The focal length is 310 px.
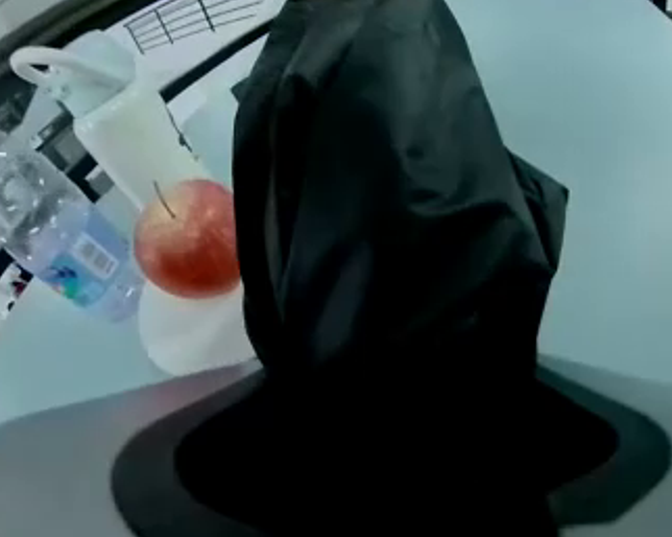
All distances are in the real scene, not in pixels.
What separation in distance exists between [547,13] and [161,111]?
2.206 feet

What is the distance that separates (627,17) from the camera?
0.31m

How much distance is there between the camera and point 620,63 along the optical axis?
0.25 metres

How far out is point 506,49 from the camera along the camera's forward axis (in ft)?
1.13

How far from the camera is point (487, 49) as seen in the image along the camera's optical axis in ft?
1.17

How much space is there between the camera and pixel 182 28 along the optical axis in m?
4.83

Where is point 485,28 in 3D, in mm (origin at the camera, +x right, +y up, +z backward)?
(249, 416, -404)

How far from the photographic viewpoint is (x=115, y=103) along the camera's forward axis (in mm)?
225

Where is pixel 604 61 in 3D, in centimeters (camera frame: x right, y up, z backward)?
(35.2, 26.7, -26.3)

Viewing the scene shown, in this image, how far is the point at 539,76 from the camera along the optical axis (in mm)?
284

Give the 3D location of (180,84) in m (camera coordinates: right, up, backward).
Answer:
(-0.365, 0.389, -0.613)

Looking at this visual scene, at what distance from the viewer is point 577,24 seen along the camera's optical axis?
13.37 inches

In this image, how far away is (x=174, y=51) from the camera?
207.01 inches
